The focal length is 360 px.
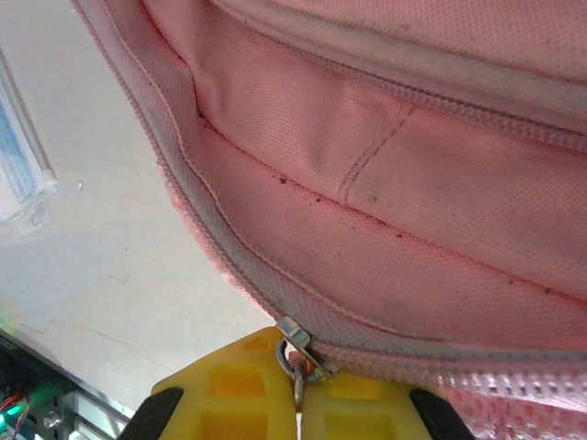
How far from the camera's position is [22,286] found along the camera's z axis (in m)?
0.308

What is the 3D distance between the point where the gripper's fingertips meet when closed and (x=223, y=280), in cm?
11.9

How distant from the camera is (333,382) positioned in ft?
0.235

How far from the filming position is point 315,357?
7.4cm

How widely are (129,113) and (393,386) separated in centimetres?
21.1

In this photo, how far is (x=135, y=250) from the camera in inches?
9.25

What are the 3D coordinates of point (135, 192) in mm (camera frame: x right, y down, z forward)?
(-98, -18, 225)

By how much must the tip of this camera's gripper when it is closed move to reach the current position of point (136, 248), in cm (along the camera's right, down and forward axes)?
(-10.3, -1.5, 14.0)

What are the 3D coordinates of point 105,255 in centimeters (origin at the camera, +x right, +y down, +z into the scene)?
(-12.9, 2.5, 24.9)

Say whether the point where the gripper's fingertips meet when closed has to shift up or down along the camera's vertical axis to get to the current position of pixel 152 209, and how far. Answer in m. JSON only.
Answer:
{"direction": "up", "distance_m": 0.040}

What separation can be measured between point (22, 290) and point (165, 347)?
0.547ft

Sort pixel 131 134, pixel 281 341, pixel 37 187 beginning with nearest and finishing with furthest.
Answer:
1. pixel 281 341
2. pixel 131 134
3. pixel 37 187

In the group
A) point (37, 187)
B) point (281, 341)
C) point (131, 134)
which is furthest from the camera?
point (37, 187)

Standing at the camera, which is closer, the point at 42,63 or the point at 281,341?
the point at 281,341

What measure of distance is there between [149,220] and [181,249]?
0.030 metres

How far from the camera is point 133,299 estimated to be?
24.5 centimetres

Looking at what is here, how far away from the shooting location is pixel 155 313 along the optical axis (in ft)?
0.778

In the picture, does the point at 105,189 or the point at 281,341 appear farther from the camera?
the point at 105,189

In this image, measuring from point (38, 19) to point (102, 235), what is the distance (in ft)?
0.487

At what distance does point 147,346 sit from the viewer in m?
0.247

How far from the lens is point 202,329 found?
22.1 centimetres

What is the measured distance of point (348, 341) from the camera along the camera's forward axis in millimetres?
72

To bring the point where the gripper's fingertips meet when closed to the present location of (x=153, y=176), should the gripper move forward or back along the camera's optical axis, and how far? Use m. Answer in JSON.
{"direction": "forward", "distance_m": 0.122}

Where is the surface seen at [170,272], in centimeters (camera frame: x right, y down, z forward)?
(-7.6, 3.3, 22.4)

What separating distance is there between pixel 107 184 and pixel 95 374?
0.512 feet

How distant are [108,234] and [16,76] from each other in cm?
13.5
